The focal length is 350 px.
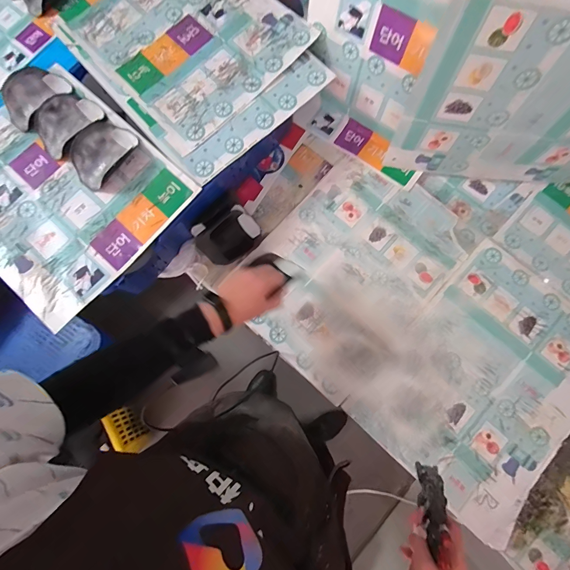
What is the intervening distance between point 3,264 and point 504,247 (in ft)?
3.565

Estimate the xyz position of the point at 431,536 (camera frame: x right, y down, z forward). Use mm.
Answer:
(197, 338, 464)

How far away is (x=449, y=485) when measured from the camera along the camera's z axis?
73.3 centimetres

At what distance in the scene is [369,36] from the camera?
2.279 feet

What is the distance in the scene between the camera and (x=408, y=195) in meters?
0.854

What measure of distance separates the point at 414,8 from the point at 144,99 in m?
0.555

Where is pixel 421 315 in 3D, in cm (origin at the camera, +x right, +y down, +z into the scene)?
(31.6, 7.0, 80.0)

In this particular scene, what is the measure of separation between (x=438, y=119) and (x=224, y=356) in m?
0.686

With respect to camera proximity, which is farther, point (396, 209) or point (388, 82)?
point (396, 209)

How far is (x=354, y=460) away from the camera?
1.519 metres

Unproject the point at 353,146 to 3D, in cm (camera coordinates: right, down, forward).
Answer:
(17.7, -35.6, 88.9)

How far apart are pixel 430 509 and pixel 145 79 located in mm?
956

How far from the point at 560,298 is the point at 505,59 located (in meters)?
0.537

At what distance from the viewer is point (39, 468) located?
305 millimetres

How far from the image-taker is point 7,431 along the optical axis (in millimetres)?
329

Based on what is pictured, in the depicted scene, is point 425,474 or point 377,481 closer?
point 425,474

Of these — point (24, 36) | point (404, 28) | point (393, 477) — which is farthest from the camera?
point (393, 477)

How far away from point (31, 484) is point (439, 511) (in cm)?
48.0

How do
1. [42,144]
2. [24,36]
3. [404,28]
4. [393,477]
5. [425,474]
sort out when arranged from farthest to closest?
[393,477] > [24,36] > [42,144] > [404,28] > [425,474]

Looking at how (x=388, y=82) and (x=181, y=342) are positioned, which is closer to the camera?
(x=181, y=342)

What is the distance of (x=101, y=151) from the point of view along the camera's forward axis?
27.43 inches

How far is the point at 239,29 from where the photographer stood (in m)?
0.778

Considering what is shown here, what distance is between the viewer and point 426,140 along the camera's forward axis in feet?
2.491
